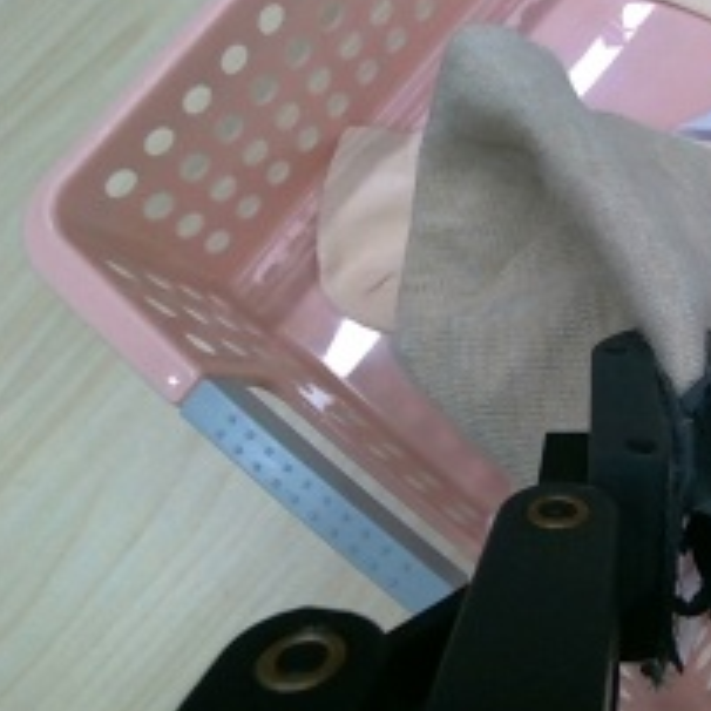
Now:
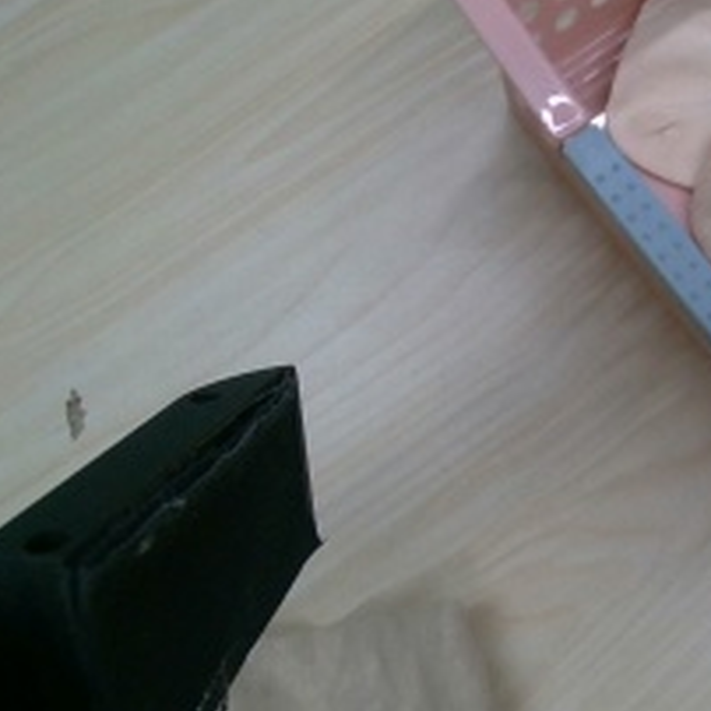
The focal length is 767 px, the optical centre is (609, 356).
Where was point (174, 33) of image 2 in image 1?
out of view
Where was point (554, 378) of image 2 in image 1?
[330, 559]
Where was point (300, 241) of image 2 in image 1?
[60, 483]
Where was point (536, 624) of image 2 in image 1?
out of view
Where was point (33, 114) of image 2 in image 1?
out of view
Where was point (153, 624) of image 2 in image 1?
on the gripper
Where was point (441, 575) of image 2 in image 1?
out of view
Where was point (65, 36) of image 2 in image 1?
out of view
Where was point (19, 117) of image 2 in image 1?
out of view
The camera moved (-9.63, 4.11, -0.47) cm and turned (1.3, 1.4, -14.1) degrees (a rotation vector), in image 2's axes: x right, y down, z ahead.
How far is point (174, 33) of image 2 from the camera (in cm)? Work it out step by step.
Match in image 1: out of view, so can't triangulate
Depth by eye ~ 27.2 cm
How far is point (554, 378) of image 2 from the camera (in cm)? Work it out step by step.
Match in image 1: (330, 559)
Lens distortion: small
Without the rotation = (330, 559) rotated by (-1.3, -1.4, 14.1) degrees = (263, 502)
Disparity in x = 263 - 554 = -291 px
Pixels from centre = 263 - 609 = -346 px
Depth = (focal length * move right - pixels from centre * move ahead) / disparity = (767 * (-9.63) - (-346) * (-0.47)) / (-291) = (-7386.21 - 162.62) / (-291) = -7548.83 / (-291) = 25.9 cm
